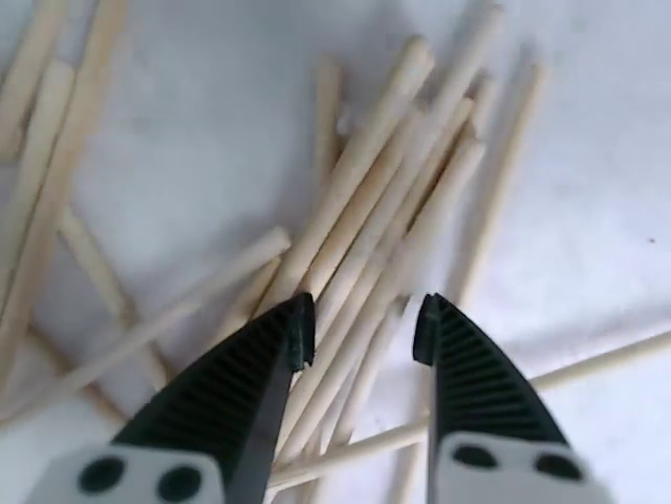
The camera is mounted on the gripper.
From the viewpoint of this photo, the point at <405, 368> is 141 mm away.
The range offset of the point at <214, 286> beyond the point at <491, 36> is 29 mm.
The direct distance between the point at <491, 36> and the point at <120, 289> works out to 116 mm.
The point at <26, 19> appears at a camera distance of 110 mm.
